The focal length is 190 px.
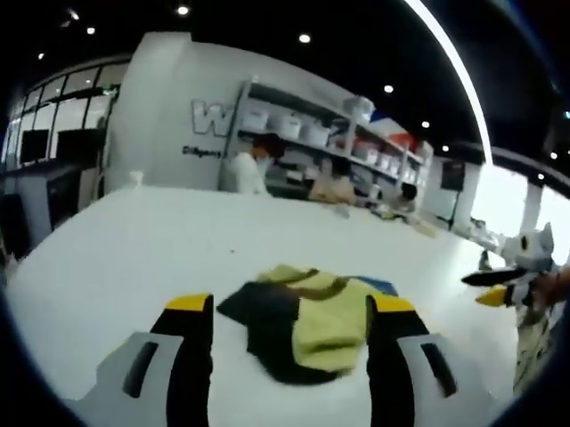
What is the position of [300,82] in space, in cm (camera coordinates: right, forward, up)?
(17.8, 245.1, 208.4)

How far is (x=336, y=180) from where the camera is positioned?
6.940ft

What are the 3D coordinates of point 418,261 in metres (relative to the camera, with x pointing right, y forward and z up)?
(0.467, 0.554, -0.173)

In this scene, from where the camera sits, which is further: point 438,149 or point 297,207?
point 438,149

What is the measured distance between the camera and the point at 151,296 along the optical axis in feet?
0.66

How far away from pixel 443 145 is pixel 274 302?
19.389ft

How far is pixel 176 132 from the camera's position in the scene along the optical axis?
1963 millimetres

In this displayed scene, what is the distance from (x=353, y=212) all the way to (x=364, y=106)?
2157 mm

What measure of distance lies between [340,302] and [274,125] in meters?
2.30

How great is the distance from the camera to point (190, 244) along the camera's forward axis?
0.38 metres

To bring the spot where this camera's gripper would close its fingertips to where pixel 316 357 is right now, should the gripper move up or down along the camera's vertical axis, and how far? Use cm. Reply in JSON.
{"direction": "down", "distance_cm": 11.3}

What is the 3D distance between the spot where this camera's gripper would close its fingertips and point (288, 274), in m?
0.18

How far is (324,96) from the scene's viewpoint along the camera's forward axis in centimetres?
268.9

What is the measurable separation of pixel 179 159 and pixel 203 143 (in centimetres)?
38.8

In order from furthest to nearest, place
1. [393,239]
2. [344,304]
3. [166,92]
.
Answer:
[166,92] → [393,239] → [344,304]

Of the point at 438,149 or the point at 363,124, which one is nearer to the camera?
the point at 363,124

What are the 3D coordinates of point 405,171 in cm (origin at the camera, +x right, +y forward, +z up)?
(243.8, 335.0, 90.5)

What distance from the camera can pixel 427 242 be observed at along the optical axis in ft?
2.87

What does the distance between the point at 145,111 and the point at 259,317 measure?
262.5 centimetres

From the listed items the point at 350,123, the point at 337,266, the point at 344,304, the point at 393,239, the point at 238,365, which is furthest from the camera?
the point at 350,123

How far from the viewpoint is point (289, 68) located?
2294mm

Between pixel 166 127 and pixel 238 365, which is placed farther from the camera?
pixel 166 127

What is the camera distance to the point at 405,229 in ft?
3.48

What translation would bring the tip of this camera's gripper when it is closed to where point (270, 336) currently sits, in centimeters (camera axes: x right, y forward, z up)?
(-2.0, 6.6, -9.5)

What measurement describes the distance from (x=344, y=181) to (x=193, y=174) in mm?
1940

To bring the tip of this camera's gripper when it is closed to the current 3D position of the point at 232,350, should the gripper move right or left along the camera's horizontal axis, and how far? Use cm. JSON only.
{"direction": "left", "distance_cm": 6.3}

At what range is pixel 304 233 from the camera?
0.62 m
